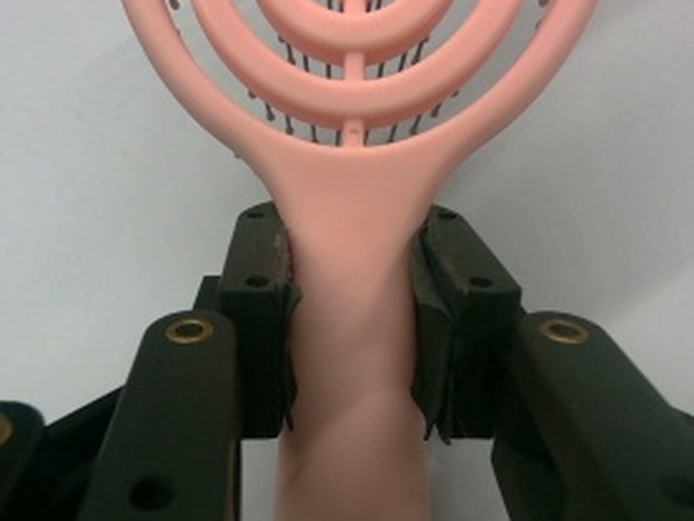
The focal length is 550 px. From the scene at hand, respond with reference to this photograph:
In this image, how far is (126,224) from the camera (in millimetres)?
156

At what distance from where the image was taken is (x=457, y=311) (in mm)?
79

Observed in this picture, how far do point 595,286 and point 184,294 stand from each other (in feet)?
0.329

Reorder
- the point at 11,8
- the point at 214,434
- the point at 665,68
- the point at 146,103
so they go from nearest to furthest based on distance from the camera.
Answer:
the point at 214,434, the point at 665,68, the point at 146,103, the point at 11,8

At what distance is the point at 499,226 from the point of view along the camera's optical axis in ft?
0.444

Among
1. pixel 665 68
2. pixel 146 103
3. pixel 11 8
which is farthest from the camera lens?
pixel 11 8

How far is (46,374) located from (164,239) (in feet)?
0.157

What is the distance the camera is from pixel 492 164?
143mm

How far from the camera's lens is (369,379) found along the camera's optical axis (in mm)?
95

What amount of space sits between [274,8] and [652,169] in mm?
97

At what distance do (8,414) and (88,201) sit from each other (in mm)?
115

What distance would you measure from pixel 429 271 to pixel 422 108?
0.028 m

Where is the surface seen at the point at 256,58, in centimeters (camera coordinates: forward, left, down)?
(9.3, 1.6, -3.5)

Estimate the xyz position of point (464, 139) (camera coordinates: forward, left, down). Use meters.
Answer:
(0.096, -0.020, -0.021)

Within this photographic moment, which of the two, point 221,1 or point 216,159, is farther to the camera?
point 216,159

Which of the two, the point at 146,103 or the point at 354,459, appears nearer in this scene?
the point at 354,459

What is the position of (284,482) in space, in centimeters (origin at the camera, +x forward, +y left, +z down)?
(9.6, 1.1, 4.0)

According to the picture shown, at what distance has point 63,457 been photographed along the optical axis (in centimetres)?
6.5

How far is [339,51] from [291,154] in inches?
0.76

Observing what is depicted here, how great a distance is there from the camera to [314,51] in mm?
96

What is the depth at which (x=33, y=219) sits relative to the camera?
163mm

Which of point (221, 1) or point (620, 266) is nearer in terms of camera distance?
point (221, 1)

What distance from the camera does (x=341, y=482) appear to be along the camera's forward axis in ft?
0.308
